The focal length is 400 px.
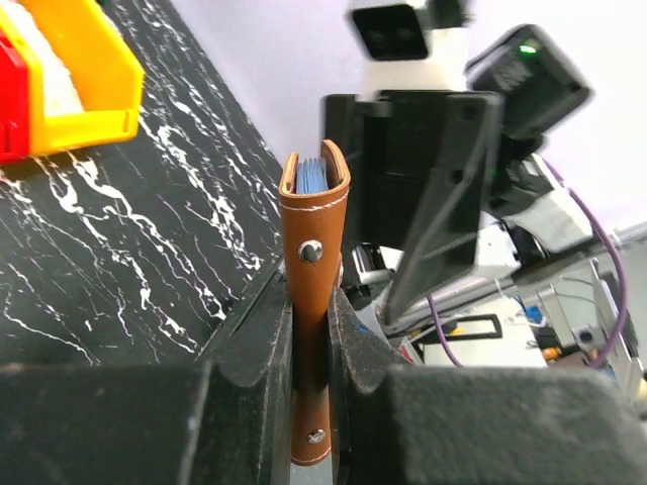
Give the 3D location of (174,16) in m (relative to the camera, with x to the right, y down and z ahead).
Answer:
(-0.232, -0.376, 0.642)

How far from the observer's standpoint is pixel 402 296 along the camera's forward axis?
19.5 centimetres

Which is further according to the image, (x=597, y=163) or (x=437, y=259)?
(x=597, y=163)

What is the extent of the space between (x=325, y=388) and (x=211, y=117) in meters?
0.55

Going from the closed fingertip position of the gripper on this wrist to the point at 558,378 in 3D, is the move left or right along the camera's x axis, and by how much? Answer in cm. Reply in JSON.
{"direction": "right", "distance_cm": 2.2}

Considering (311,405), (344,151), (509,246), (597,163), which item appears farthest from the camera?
(597,163)

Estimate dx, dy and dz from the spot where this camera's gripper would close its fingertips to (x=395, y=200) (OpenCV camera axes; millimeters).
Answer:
(52, -47, 102)

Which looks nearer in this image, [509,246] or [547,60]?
[547,60]

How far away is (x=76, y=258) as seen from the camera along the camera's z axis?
316mm

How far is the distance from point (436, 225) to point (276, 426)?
156 millimetres

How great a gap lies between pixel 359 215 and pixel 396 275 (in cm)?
7.9

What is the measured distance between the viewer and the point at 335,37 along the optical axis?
0.65 meters

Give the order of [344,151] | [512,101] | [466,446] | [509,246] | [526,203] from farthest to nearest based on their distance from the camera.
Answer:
[509,246] > [526,203] > [512,101] > [344,151] > [466,446]

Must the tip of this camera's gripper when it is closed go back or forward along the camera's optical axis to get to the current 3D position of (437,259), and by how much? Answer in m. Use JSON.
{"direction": "forward", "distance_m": 0.066}

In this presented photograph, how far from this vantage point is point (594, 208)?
0.68 m

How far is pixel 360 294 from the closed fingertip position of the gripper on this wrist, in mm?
326

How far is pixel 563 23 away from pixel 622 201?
0.31m

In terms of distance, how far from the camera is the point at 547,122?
270mm

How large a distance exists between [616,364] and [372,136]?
661 millimetres

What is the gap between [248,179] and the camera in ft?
2.02

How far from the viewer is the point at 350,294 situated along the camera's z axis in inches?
18.46

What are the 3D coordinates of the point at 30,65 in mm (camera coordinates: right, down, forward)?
(-190, -120, 260)

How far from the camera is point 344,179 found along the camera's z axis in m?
0.11

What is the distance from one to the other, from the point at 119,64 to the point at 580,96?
0.38 metres

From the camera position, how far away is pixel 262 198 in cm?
62.8

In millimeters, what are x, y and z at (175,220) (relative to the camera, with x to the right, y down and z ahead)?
(-155, -28, 435)

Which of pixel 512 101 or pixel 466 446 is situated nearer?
pixel 466 446
